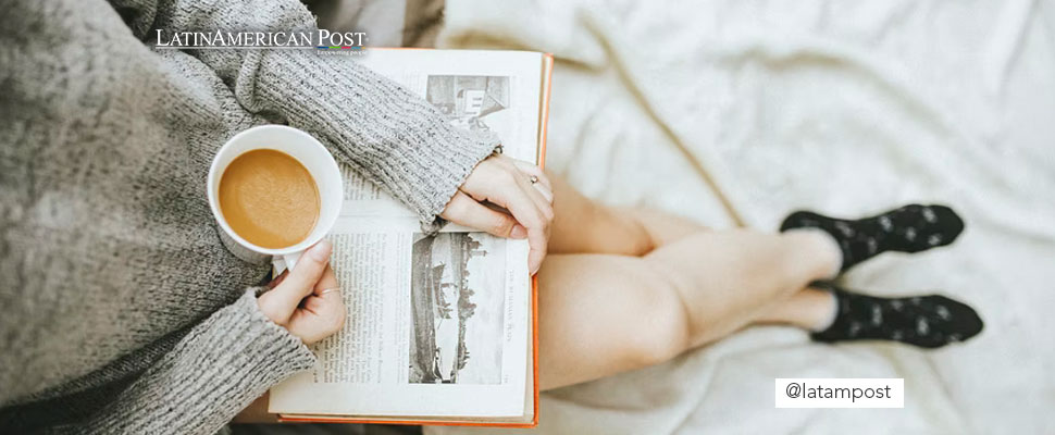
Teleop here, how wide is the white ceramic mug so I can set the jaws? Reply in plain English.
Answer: The white ceramic mug measures 8.9 cm across.
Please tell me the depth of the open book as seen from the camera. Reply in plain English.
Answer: From the lens, the open book is about 65.7 cm away.
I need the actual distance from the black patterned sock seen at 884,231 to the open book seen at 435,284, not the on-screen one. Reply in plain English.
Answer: The vector from the black patterned sock seen at 884,231 to the open book seen at 435,284 has a length of 51.1 cm.
